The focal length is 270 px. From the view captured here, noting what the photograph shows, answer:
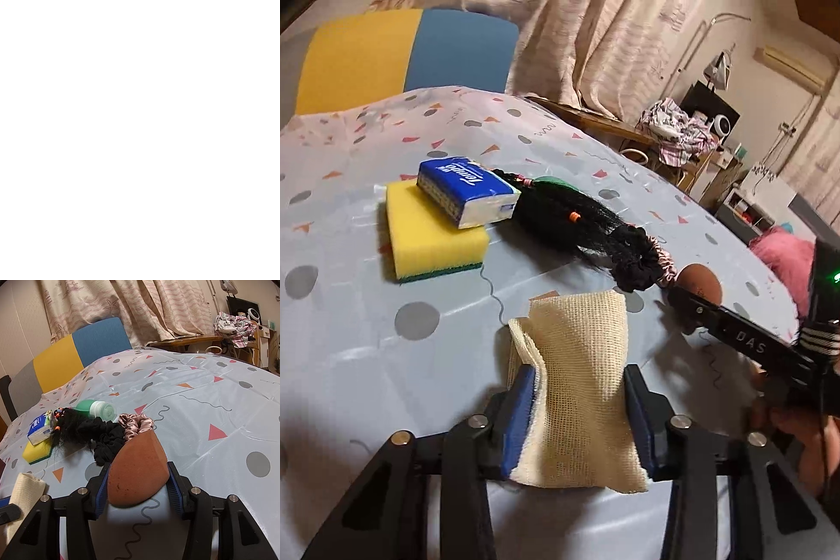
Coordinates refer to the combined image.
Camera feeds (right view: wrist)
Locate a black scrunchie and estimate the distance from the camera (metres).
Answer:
(634, 259), 0.233 metres

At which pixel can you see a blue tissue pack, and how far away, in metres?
[468, 192], 0.163 metres

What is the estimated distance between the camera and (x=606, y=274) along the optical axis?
0.241 metres

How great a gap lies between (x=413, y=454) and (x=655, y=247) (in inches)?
10.17

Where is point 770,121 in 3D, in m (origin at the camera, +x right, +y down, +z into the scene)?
(2.103, -1.720, 1.708)

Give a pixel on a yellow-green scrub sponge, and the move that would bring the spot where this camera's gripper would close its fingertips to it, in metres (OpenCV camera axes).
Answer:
[429, 237], offset (-0.096, -0.074, 0.034)

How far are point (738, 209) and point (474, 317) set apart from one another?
272.0cm

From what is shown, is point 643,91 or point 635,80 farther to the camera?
point 643,91

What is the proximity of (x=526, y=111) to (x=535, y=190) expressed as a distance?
412mm

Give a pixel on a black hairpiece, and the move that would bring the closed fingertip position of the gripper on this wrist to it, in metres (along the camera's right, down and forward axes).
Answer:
(567, 220), offset (-0.003, -0.091, 0.073)

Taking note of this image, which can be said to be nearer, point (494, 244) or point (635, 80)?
point (494, 244)

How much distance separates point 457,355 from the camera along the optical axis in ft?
0.456

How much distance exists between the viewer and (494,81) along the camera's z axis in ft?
2.393

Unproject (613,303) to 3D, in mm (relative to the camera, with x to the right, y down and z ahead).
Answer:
(26, 11, 126)

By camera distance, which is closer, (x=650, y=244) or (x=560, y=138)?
(x=650, y=244)

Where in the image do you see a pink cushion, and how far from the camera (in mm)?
(787, 254), 734 mm

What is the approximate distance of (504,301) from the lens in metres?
0.180

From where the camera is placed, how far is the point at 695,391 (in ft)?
0.550

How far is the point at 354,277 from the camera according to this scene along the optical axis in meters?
0.144

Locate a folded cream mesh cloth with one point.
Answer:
(580, 340)

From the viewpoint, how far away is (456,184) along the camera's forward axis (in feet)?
0.541

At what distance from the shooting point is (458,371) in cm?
13.2

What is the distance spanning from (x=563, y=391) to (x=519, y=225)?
0.176 meters
